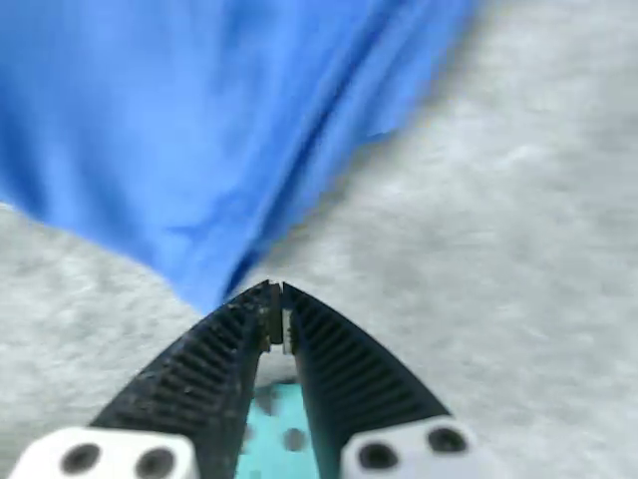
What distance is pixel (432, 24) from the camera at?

0.133 metres

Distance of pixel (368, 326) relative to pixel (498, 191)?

0.069 metres

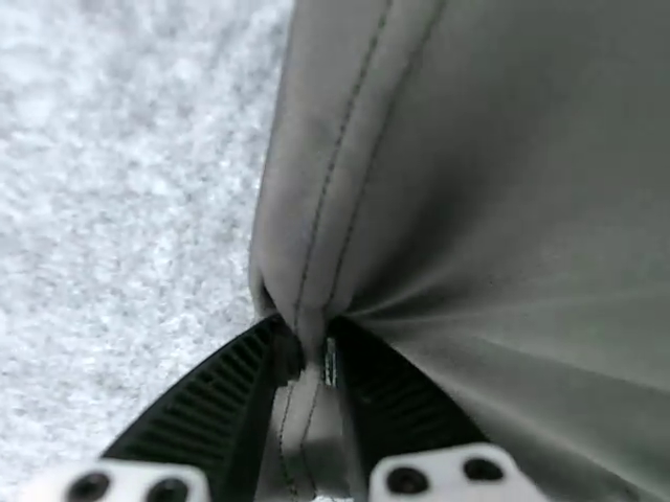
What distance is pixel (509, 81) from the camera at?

0.079 metres

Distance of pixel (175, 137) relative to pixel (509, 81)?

0.058 metres

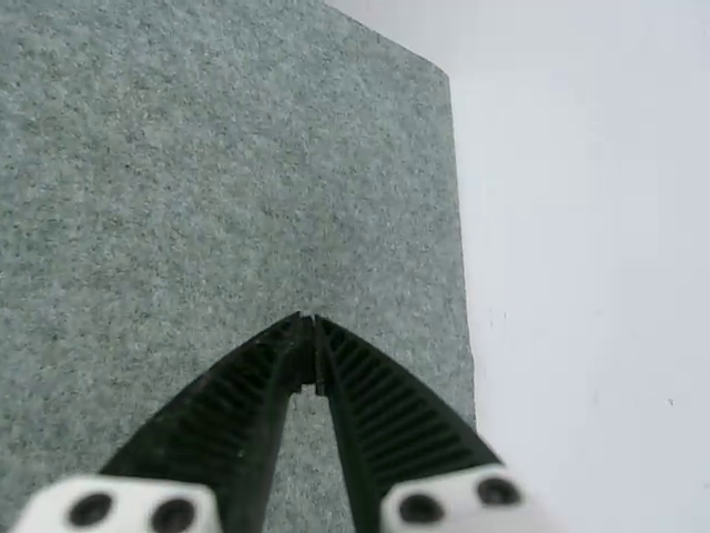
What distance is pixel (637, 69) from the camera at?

0.322 metres

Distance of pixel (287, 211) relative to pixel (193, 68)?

0.101 metres

